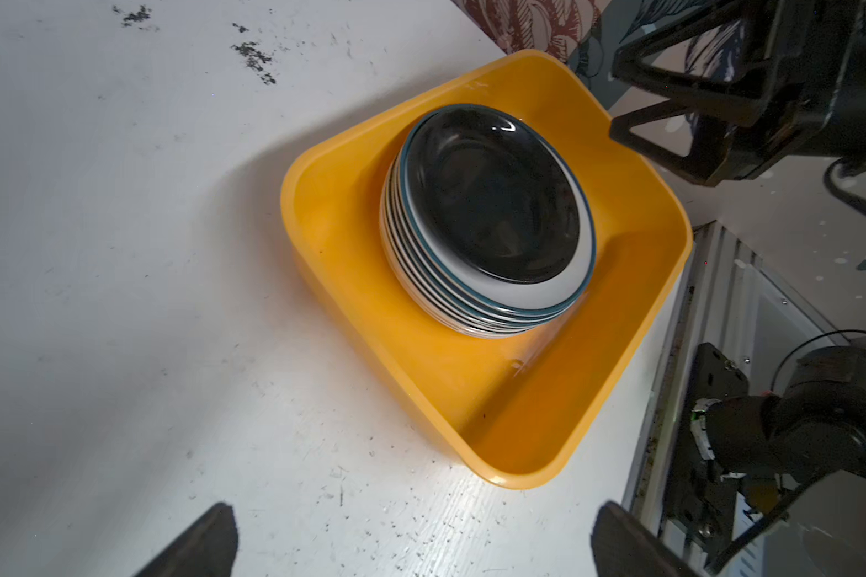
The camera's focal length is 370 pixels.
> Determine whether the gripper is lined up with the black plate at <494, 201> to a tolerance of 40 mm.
No.
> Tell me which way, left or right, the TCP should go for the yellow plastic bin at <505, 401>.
Going by the photo, right.
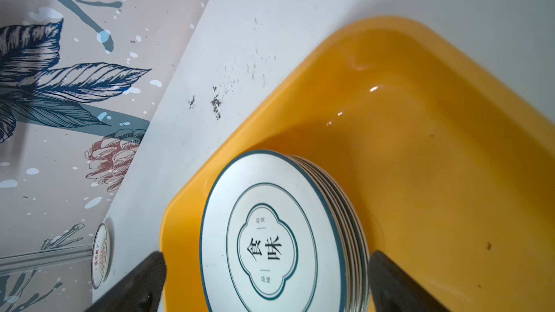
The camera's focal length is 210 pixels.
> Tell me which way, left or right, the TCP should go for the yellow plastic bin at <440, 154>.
Going by the photo, right.
